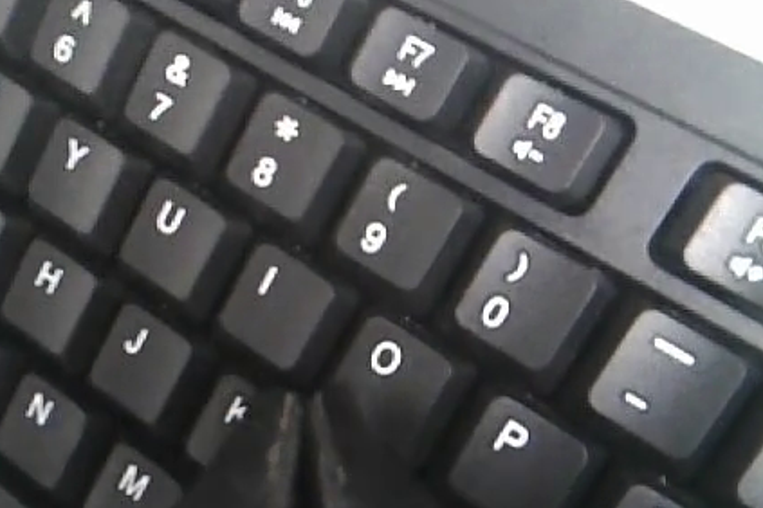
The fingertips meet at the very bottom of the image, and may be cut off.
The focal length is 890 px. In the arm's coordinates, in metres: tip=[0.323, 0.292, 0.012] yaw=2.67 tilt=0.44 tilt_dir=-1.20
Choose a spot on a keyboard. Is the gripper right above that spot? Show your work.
Keyboard: pixel (96, 157)
Spot straight below the gripper: (317, 487)
Gap right in the picture ≈ -0.038 m
Gap up in the picture ≈ 0.046 m
Picture right, in the arm's axes = (cos(yaw), sin(yaw)) = (cos(2.67), sin(2.67)) = (-0.891, 0.454)
Picture up, in the arm's axes = (-sin(yaw), cos(yaw)) = (-0.454, -0.891)
Move = gap right * picture right + gap up * picture up = -0.038 * (-0.891, 0.454) + 0.046 * (-0.454, -0.891) = (0.013, -0.058) m
Goal = tip + move = (0.323, 0.292) + (0.013, -0.058) = (0.336, 0.234) m
Distance to move = sqrt(0.013^2 + (-0.058)^2) = 0.059 m
Lined up (within 0.02 m)? 0.059 >= 0.02, so no
